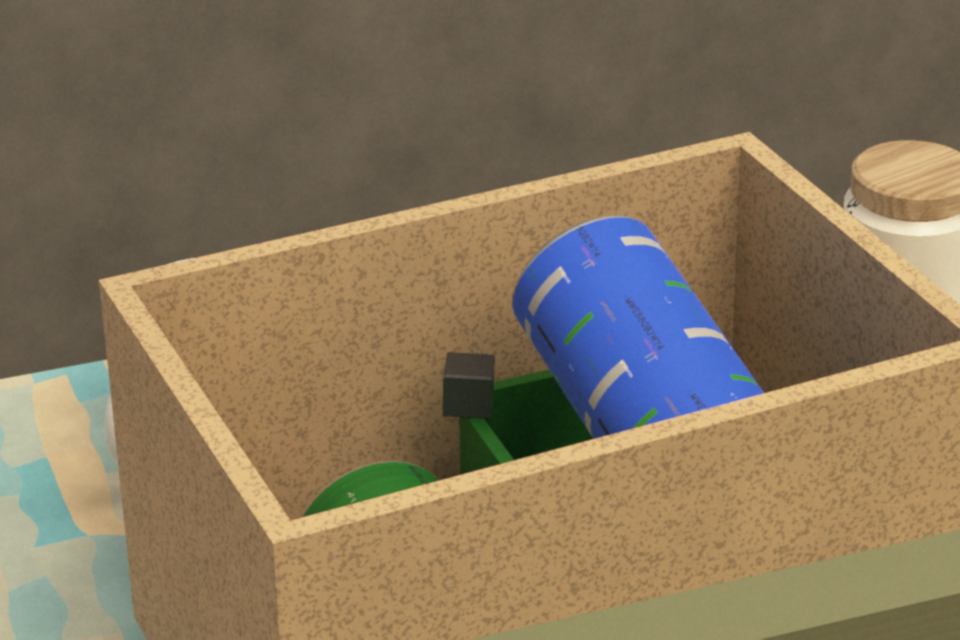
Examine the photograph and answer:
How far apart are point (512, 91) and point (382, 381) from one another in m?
0.580

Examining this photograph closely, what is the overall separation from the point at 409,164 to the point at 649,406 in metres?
0.691

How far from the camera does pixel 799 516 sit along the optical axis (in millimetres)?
981

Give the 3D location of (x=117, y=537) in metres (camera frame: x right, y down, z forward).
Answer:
(-0.166, 0.099, 1.176)

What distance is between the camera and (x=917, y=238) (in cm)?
123.5

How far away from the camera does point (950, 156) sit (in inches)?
49.64

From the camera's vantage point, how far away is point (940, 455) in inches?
39.29

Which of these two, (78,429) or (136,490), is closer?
(136,490)

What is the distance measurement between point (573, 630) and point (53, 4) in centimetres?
106.9

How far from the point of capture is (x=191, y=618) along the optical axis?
1022 mm

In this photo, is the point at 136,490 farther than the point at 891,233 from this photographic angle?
No

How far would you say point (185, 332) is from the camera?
105.4cm

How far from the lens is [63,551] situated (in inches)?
45.94

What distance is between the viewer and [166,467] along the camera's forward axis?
1.002 metres

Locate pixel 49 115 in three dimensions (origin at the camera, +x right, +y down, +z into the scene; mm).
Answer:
(-261, -124, 1559)

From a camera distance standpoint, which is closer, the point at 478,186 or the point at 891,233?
the point at 891,233

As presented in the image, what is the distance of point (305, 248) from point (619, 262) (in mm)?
132
